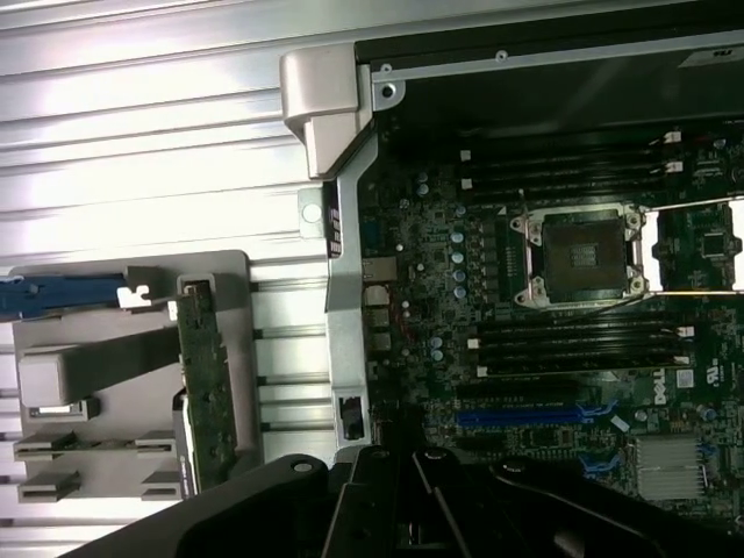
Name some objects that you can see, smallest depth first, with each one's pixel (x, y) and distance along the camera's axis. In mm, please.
- blue plastic part: [31, 297], 264 mm
- silver heat sink: [670, 467], 331 mm
- blue plastic part: [596, 469], 337 mm
- green computer motherboard: [571, 300], 337 mm
- blue plastic part: [578, 414], 338 mm

